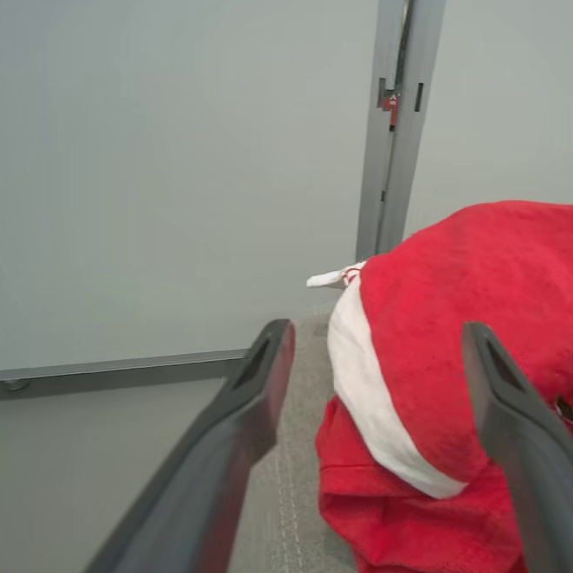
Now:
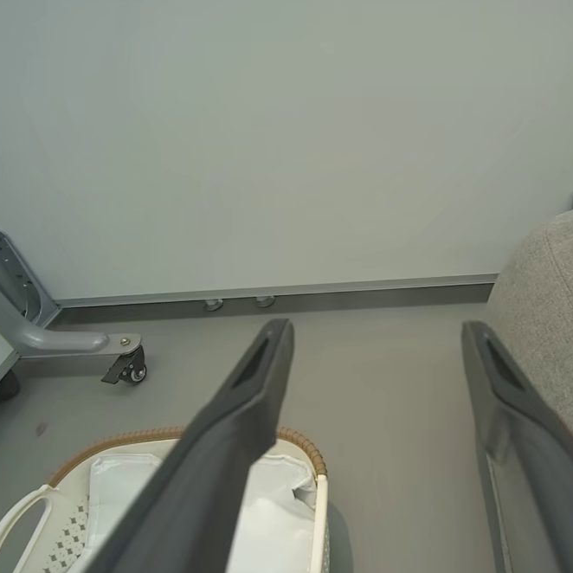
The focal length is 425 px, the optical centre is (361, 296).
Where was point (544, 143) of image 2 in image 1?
[313, 226]
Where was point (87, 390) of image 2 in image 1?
out of view
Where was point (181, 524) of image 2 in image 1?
on the gripper
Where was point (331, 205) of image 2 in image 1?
[89, 278]
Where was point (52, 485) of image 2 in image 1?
out of view
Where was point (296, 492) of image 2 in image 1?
out of view
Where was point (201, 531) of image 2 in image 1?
on the gripper
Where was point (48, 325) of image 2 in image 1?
out of view
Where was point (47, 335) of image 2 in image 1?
out of view
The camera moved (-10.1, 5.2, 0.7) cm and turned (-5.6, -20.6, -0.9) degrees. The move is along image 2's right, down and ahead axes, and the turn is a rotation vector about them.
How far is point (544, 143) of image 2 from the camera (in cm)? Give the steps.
Same point in image 1: (313, 226)
Lens distortion: small
Corrected for the turn = (313, 226) rotated by (5.6, 20.6, 0.9) degrees = (470, 180)
Disparity in x = 470 - 544 = -74 px
Pixels from centre = 470 - 361 = 109 px
Depth = (focal length * move right - pixels from centre * move ahead) / disparity = (425 * (-10.1) - 109 * 0.7) / (-74) = (-4292.5 - 76.3) / (-74) = -4368.8 / (-74) = 59.0 cm
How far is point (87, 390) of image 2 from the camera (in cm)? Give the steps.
Same point in image 1: out of view, so can't triangulate
Depth by eye ~ 72.7 cm
